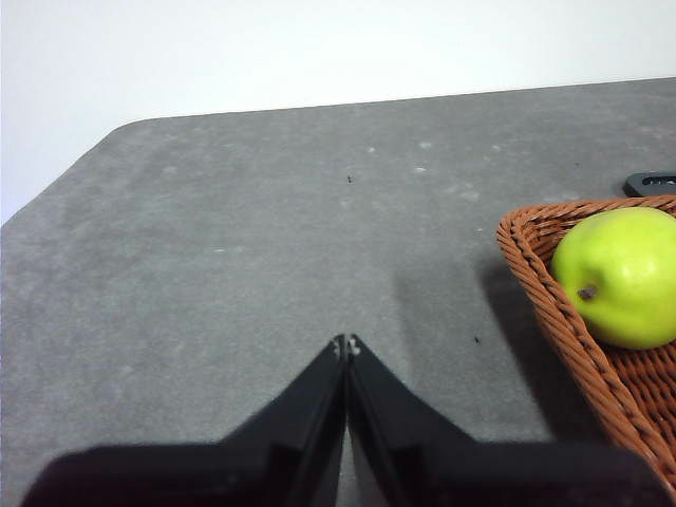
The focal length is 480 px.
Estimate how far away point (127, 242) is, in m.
0.426
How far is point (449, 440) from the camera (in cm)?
7.7
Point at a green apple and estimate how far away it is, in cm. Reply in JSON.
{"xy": [614, 263], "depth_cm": 22.7}
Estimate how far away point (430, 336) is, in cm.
30.0
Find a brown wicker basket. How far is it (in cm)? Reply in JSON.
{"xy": [646, 425], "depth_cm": 17.7}
